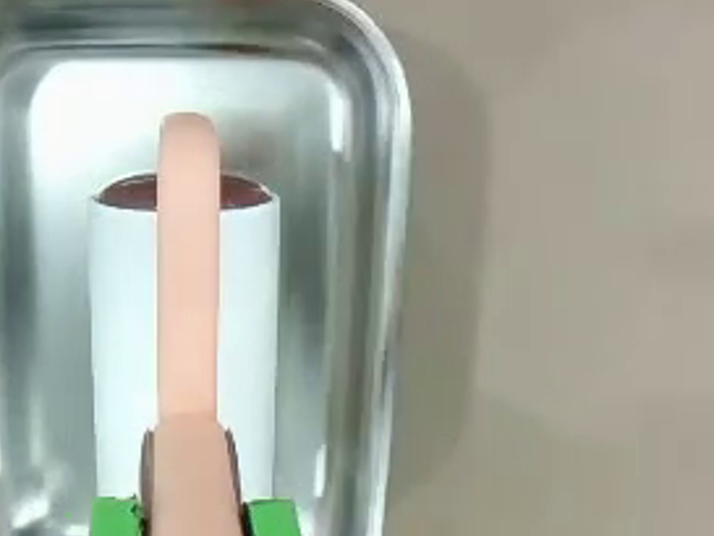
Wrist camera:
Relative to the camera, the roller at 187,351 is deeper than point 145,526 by 1.0 inches.
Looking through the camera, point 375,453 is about 8.4 inches away.
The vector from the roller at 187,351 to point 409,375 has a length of 4.7 inches.
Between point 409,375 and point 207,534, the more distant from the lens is point 409,375.
